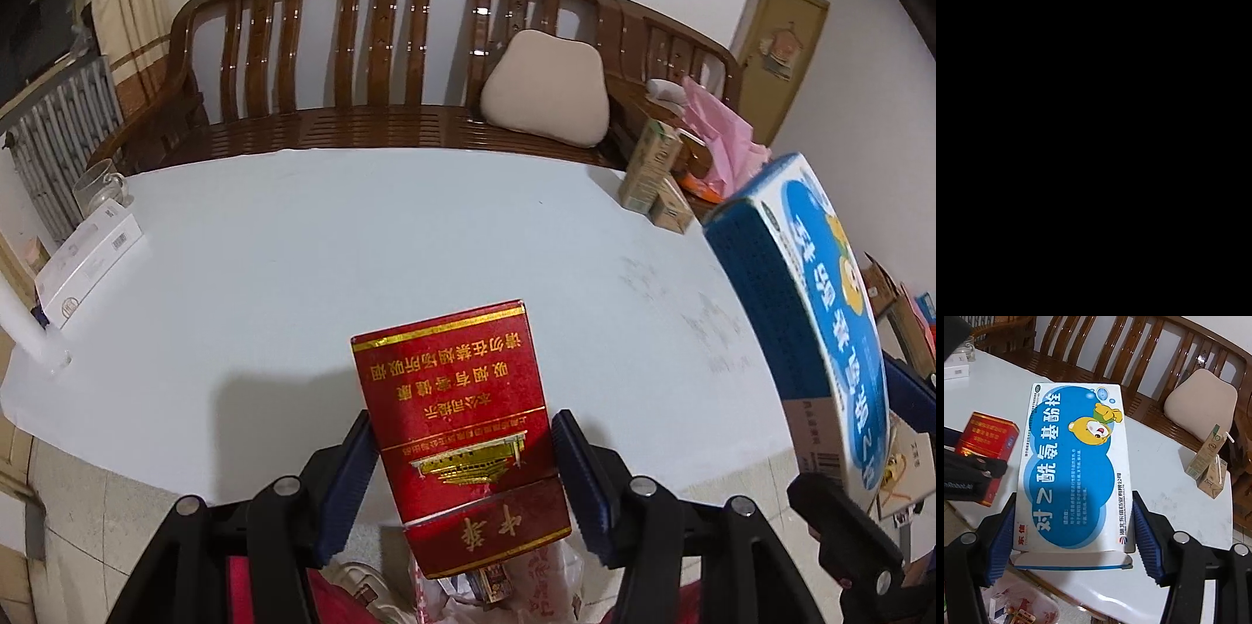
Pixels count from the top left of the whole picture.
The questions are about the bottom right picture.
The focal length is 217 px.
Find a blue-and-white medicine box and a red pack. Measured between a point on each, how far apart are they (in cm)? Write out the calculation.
Blue-and-white medicine box: at (1073, 471), depth ≈ 11.3 cm
Red pack: at (990, 438), depth ≈ 20.4 cm
Difference in the image plane ≈ 8.6 cm
Depth difference = 20.4 - 11.3 = 9.1 cm
Total distance = sqrt(difference in the image plane^2 + depth difference^2) = sqrt(8.6^2 + 9.1^2) = 12.5 cm
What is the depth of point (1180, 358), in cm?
118.8
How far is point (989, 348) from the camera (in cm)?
128.9
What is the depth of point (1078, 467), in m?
0.114
